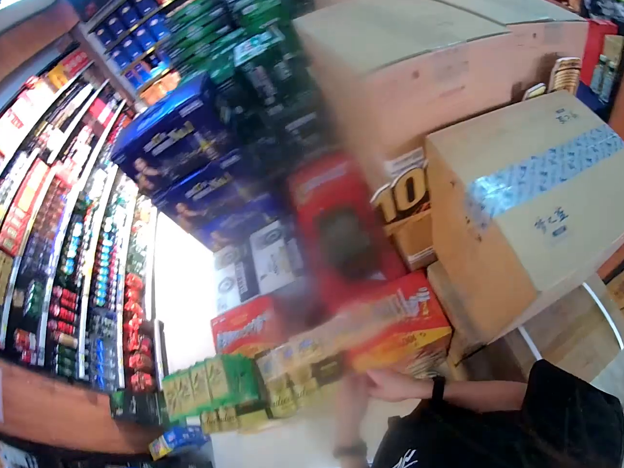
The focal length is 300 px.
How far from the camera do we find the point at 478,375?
628 mm

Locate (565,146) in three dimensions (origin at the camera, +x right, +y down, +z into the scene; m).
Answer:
(0.373, -0.142, 0.311)

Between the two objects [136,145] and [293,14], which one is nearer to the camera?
[136,145]

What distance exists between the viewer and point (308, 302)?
95.9cm

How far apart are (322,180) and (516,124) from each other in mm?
887

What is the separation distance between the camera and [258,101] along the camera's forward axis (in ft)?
3.120

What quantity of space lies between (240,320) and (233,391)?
1.090 feet

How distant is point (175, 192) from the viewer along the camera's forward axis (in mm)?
912

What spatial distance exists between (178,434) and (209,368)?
1252mm

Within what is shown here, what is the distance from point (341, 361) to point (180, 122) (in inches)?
30.36

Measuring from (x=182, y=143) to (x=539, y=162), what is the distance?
0.854 m

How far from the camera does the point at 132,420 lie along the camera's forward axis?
136.3 centimetres

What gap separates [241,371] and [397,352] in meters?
0.427

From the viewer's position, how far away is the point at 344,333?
2.373ft

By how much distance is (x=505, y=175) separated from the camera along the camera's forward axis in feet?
1.077

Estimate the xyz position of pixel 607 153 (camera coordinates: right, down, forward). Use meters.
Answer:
(0.451, -0.139, 0.276)

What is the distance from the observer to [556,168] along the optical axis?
303mm

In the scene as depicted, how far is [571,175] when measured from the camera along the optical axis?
11.44 inches

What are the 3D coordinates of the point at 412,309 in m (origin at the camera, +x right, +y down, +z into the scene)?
(0.266, 0.204, 0.746)
